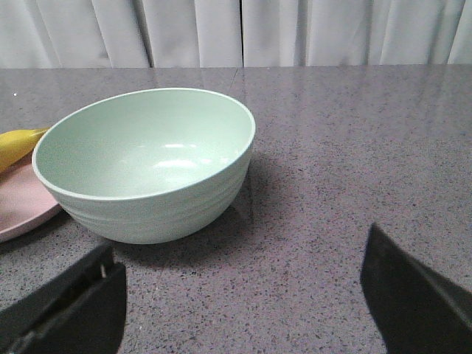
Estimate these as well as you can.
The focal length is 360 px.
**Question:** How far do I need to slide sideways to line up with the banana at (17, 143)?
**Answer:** 27.4 centimetres to the left

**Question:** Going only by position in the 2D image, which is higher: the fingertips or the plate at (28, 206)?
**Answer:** the plate at (28, 206)

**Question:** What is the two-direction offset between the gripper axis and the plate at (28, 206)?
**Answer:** 23.1 centimetres to the left, then 10.9 centimetres down

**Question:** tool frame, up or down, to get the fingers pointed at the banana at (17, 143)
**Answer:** down

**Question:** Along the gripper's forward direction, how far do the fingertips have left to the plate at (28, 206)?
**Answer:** 26.3 centimetres

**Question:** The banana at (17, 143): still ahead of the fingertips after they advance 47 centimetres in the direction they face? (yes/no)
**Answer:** no

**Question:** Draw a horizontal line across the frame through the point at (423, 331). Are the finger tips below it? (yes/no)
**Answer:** no

